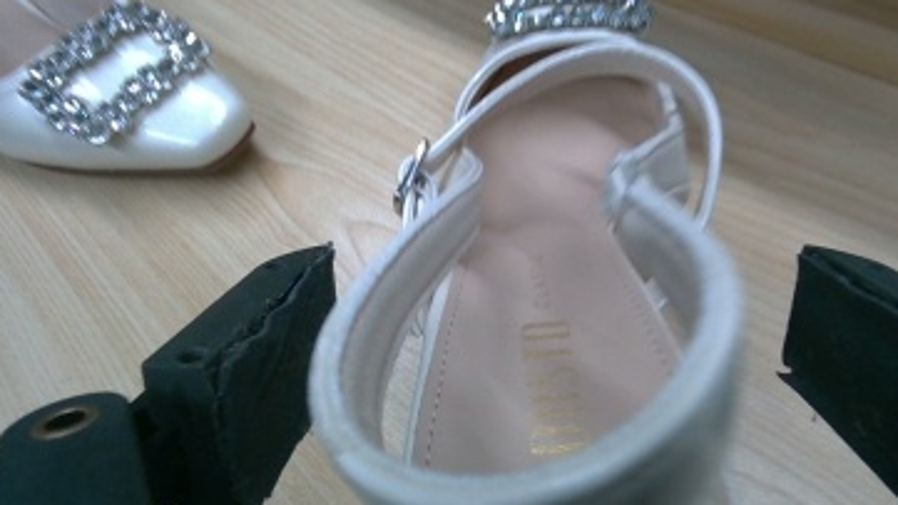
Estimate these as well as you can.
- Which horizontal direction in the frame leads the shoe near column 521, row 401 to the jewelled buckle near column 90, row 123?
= left
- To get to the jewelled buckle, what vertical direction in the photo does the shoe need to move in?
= up
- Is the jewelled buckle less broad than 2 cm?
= No
